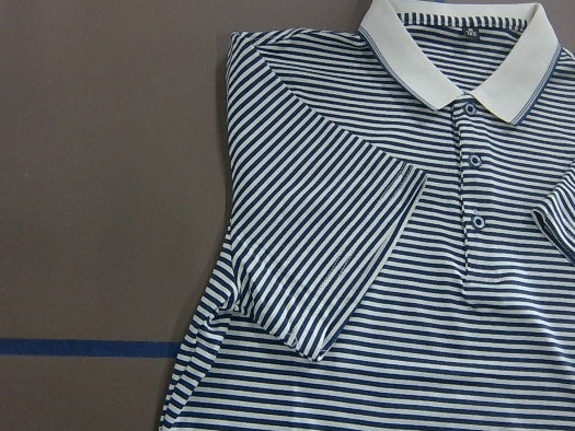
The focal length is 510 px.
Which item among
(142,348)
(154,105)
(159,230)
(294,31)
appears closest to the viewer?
(142,348)

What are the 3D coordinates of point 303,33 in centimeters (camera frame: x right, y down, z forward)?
(1.3, -14.0, 38.9)

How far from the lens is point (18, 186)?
33.1cm

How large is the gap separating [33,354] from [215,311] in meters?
0.107

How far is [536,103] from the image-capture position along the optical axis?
1.330 ft

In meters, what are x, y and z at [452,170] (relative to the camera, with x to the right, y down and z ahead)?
(0.123, -0.034, 0.375)

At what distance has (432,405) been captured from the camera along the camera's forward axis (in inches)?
12.42

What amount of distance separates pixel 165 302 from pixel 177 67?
0.558 ft

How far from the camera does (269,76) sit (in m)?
0.375

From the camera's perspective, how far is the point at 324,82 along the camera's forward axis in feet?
1.246

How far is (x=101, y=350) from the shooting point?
30.8cm

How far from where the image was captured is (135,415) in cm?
30.0

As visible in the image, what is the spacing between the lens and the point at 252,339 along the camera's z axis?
1.039 ft

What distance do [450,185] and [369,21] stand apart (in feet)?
0.468

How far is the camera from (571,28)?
1.439 feet

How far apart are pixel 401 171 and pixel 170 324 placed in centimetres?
19.1

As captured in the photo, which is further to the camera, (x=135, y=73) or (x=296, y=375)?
(x=135, y=73)

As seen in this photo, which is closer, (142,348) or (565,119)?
(142,348)

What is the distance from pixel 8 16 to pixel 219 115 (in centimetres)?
16.6

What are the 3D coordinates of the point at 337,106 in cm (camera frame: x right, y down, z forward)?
(3.7, -8.1, 37.6)

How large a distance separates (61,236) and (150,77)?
0.128 meters

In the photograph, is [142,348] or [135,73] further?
[135,73]

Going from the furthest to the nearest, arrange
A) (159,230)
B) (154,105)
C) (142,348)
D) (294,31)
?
(294,31), (154,105), (159,230), (142,348)
